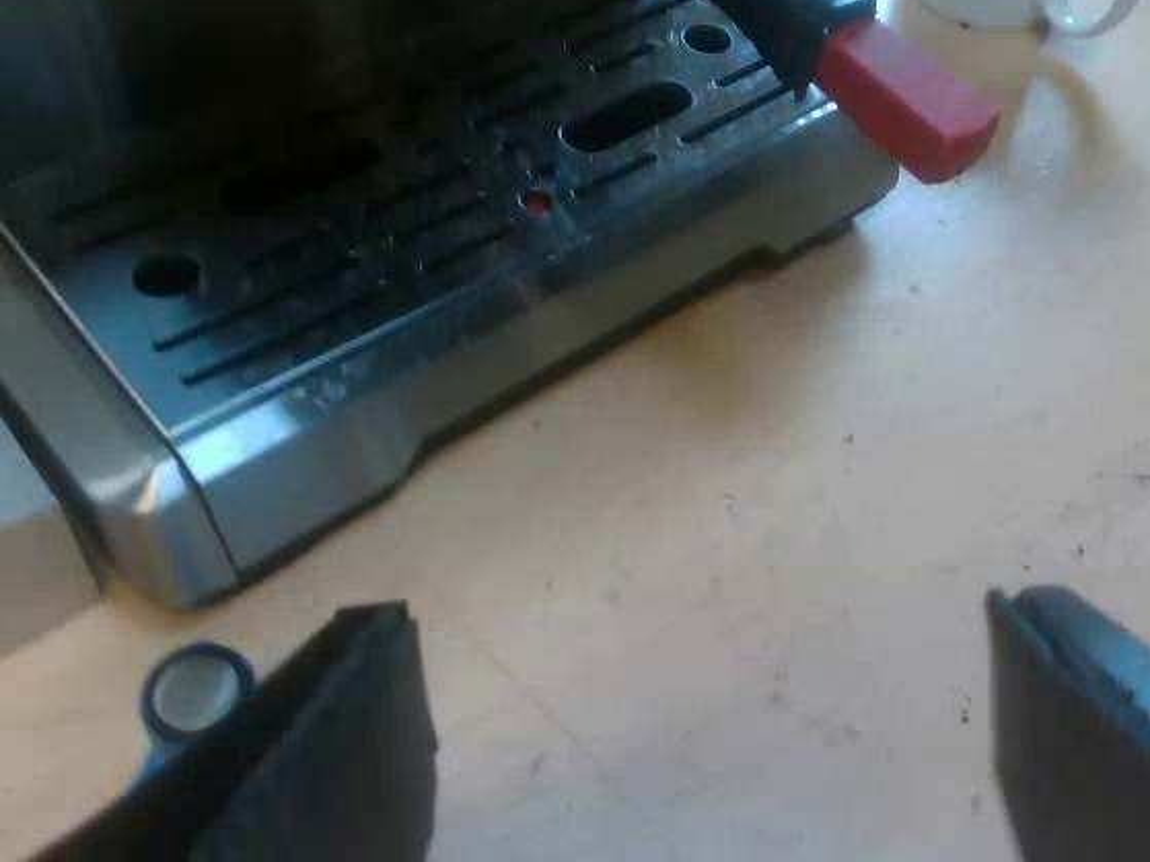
Is a small rightward camera yaw a good way to centre the blue tamper?
A. no
B. yes
A. no
To push the blue tamper out of the shot without it ever being centred, should the camera turn right or left?
A. left
B. right
B. right
Is it true that the red-tipped holder located at 906,97 is anywhere but the right half of the image?
A. yes
B. no
B. no
